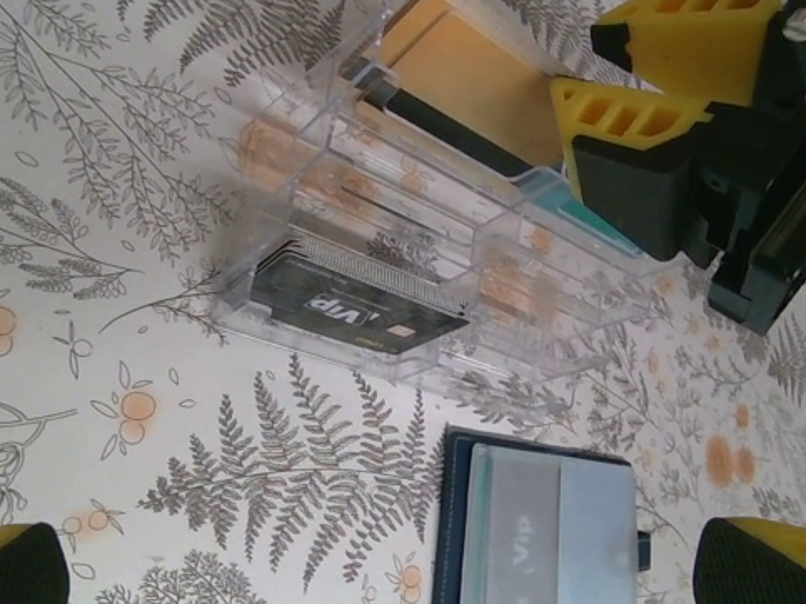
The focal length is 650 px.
Prompt: In this image, is the black card at (354, 299) less than 10 inches from the tips of the fingers?
Response: Yes

